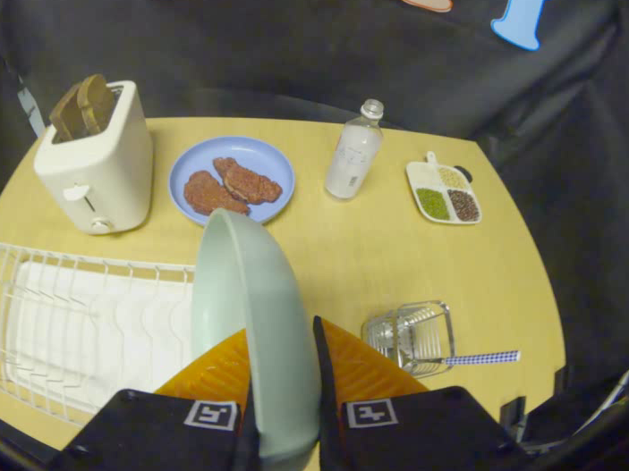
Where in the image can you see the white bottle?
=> <353, 151>
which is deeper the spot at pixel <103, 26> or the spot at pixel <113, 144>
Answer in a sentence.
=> The farther one is the spot at pixel <103, 26>.
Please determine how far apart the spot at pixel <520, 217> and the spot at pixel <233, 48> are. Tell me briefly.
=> Just about 31.5 inches.
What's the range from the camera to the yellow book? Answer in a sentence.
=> The camera can't see the yellow book from here.
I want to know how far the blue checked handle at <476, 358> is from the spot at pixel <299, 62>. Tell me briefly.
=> Best guess: 27.6 inches.
